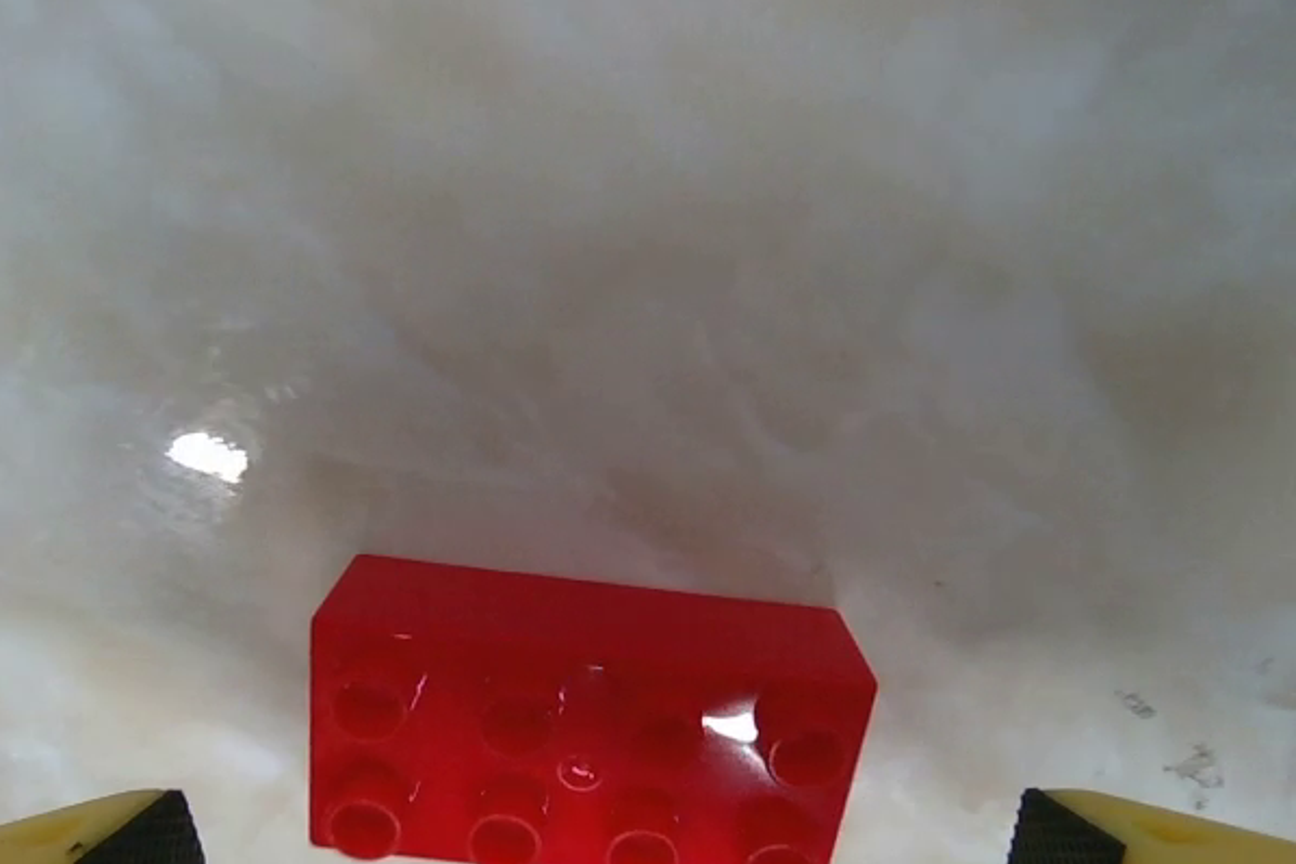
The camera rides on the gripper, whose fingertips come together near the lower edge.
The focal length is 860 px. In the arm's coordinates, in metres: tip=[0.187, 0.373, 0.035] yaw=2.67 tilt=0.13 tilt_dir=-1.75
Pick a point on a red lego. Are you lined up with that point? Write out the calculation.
Red lego: at (642, 739)
Spot straight below the gripper: (610, 800)
Error right in the image ~ 0.004 m
Error up in the image ~ 0.009 m
Image right, in the arm's axes = (cos(yaw), sin(yaw)) = (cos(2.67), sin(2.67)) = (-0.891, 0.454)
Image up, in the arm's axes = (-sin(yaw), cos(yaw)) = (-0.454, -0.891)
Move = error right * image right + error up * image up = 0.004 * (-0.891, 0.454) + 0.009 * (-0.454, -0.891) = (-0.008, -0.006) m
New position = tip + move = (0.187, 0.373) + (-0.008, -0.006) = (0.179, 0.367) m
Length of the move = sqrt((-0.008)**2 + (-0.006)**2) = 0.010 m
Lined up (within 0.02 m)? 0.010 < 0.02, so yes
